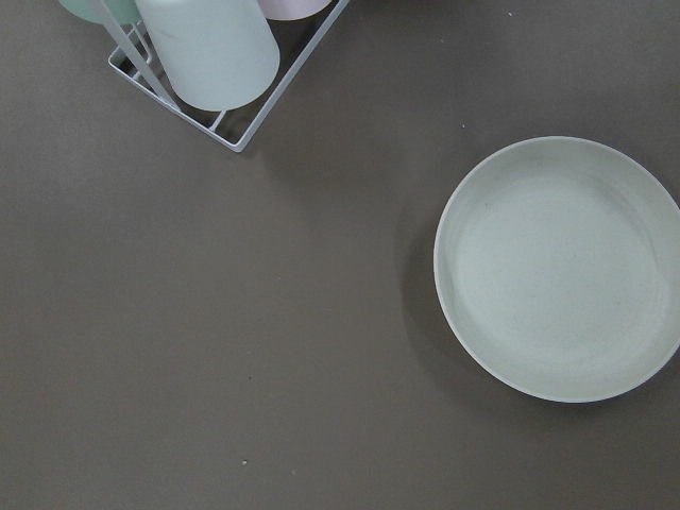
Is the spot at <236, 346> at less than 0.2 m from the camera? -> No.
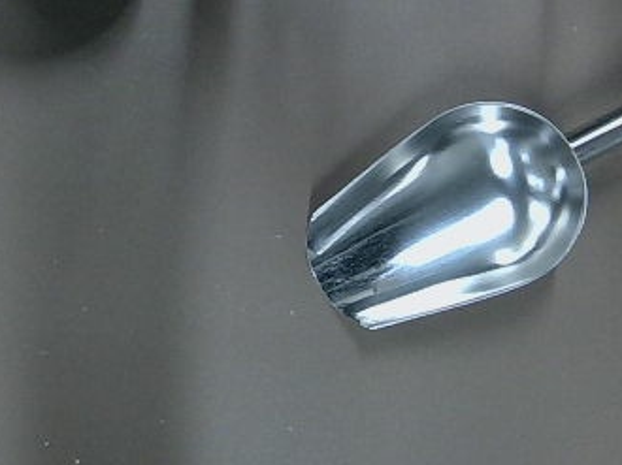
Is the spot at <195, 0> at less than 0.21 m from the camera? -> No.
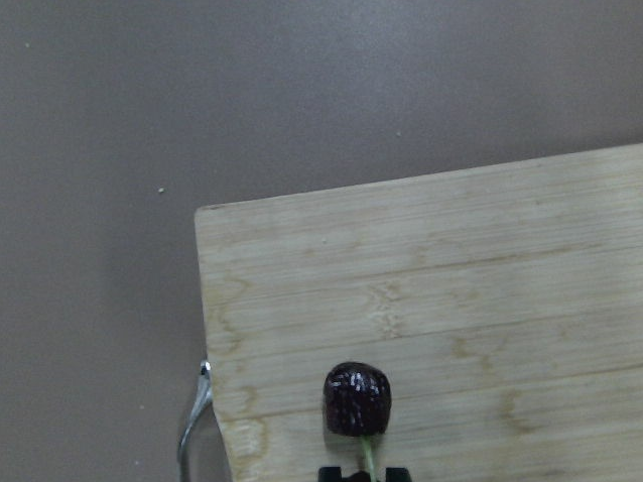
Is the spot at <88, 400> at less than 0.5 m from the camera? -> Yes.
